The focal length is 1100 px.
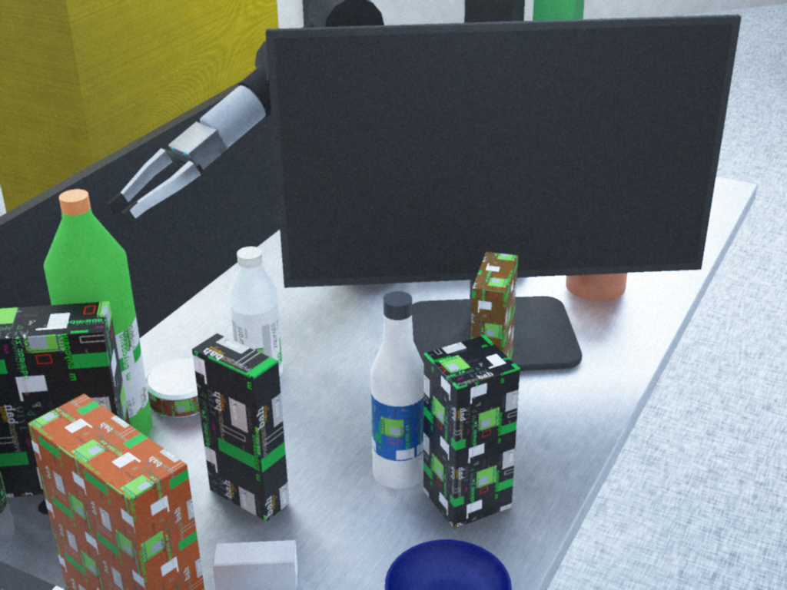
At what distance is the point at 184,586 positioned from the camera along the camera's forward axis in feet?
3.28

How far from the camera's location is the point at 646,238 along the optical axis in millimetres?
1415

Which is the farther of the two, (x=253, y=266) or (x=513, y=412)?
(x=253, y=266)

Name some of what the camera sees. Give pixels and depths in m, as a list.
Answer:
- box (242,425): 1.128 m

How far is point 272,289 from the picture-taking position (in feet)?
4.42

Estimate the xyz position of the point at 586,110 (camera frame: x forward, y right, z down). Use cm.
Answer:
(131.6, 23.1, -22.2)

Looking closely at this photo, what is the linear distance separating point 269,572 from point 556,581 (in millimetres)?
973

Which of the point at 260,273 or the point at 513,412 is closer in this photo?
the point at 513,412

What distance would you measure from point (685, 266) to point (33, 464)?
0.84 m

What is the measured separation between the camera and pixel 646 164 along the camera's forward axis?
1360mm

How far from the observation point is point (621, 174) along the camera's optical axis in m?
1.36

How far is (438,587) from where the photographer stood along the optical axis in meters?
1.09

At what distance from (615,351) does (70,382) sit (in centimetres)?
70.1

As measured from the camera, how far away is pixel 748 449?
2.23 meters

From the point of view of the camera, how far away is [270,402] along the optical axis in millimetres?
1117

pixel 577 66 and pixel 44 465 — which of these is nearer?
pixel 44 465

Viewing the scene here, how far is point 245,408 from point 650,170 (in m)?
0.60

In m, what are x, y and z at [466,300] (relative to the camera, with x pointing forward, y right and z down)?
(1.544, 0.102, 0.008)
